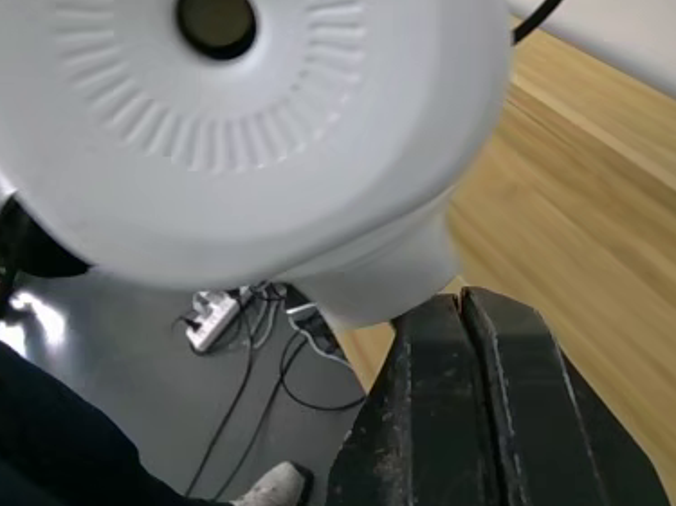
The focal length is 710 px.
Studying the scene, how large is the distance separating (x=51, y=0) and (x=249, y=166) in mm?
24

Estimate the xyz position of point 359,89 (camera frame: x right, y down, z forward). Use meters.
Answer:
(0.002, -0.016, 0.070)

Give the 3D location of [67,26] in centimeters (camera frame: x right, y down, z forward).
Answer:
(-2.5, -2.2, 6.9)

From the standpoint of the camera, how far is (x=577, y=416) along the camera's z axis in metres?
0.066

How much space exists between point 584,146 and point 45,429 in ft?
2.367

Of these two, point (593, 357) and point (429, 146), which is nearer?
point (429, 146)

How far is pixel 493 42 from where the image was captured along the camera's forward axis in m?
0.067

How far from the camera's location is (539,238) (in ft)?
1.478

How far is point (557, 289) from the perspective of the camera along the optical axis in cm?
42.0

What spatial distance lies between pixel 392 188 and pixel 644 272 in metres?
0.364

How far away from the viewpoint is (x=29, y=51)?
68 millimetres

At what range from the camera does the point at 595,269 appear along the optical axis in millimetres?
412

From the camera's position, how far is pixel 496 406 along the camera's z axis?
67 mm

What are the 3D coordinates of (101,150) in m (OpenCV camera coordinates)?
(-0.023, -0.010, 0.073)

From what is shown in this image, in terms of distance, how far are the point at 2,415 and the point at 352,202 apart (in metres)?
0.889

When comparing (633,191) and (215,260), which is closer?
(215,260)

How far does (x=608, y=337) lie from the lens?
1.249ft

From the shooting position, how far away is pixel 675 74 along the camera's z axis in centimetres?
42.6

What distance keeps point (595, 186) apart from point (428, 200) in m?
0.408

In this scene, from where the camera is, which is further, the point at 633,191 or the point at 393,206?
the point at 633,191
